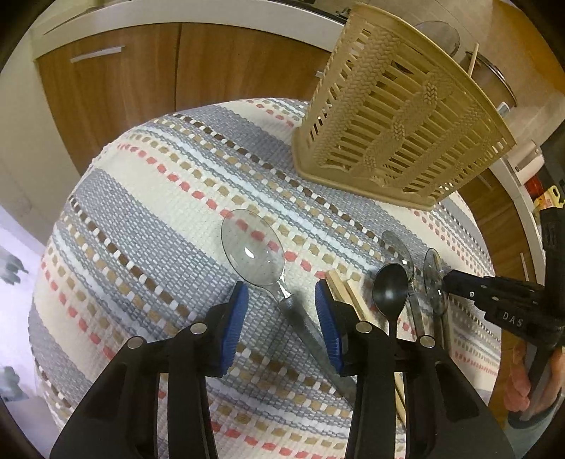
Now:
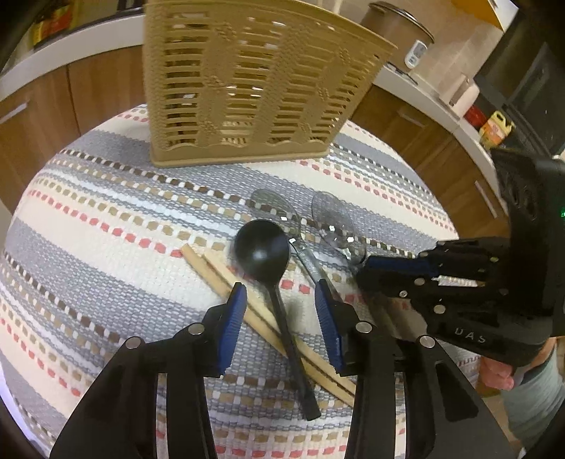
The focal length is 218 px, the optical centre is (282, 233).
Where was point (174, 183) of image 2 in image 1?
[319, 202]
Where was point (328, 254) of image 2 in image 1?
[424, 301]
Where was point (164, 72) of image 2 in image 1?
[364, 99]
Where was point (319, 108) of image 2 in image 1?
[449, 175]
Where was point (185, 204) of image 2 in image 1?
[330, 227]
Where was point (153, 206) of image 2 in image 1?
[300, 219]
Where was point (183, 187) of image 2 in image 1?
[328, 209]
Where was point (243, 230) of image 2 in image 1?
[382, 270]
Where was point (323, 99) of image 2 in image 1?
[456, 170]
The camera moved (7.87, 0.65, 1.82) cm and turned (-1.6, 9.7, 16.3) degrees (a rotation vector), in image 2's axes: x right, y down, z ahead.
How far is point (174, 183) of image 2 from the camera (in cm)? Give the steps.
In image 1: (319, 202)
Lens distortion: too large to triangulate
Estimated depth ≈ 15.6 cm
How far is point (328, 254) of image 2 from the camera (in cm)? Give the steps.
In image 1: (424, 301)
Lens distortion: too large to triangulate
Estimated depth ≈ 17.0 cm
